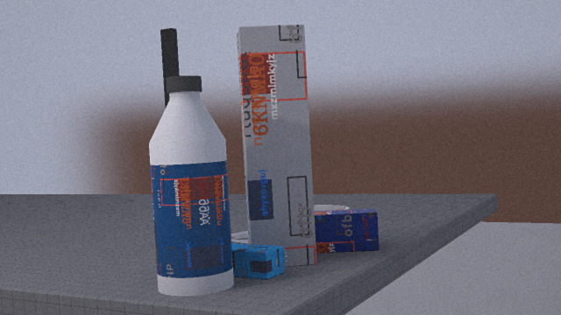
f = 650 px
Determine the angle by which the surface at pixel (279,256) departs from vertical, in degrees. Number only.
0
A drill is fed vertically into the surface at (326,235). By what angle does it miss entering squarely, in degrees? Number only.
90
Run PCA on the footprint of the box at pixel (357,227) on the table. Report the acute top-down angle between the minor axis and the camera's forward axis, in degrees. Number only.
3
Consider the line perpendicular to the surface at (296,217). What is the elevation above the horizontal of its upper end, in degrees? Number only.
0
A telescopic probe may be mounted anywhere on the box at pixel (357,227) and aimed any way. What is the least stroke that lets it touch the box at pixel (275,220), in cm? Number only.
0.7
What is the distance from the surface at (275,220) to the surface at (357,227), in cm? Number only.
10.4
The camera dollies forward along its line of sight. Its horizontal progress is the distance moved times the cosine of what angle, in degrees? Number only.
2
